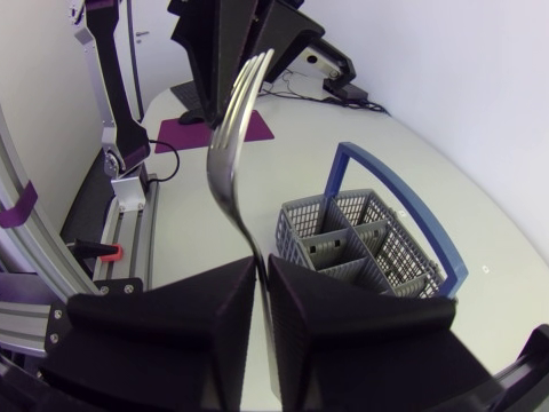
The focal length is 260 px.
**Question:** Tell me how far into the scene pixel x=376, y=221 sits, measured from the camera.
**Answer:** 0.340 meters

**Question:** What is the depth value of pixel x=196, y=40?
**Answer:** 0.108 meters

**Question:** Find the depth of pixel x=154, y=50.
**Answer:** 2.072 meters

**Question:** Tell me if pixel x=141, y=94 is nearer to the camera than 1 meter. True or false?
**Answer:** false

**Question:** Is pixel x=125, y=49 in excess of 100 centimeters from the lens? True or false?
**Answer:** true

